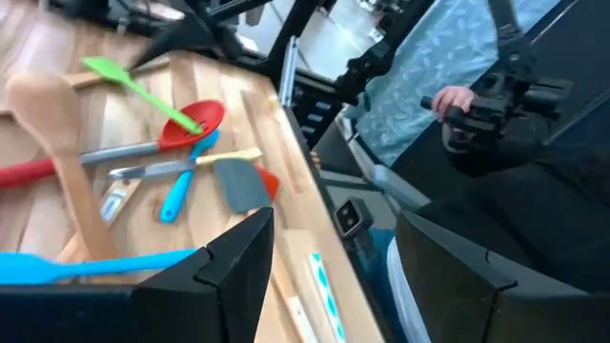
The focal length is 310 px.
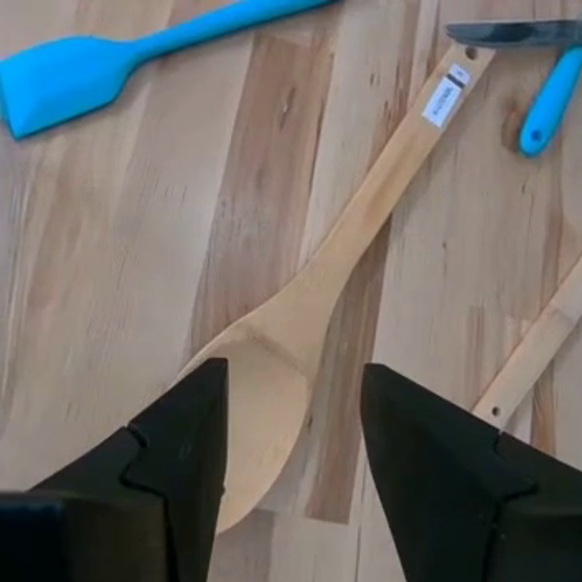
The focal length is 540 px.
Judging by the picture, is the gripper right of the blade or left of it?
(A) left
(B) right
A
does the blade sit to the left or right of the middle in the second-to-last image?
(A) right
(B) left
B
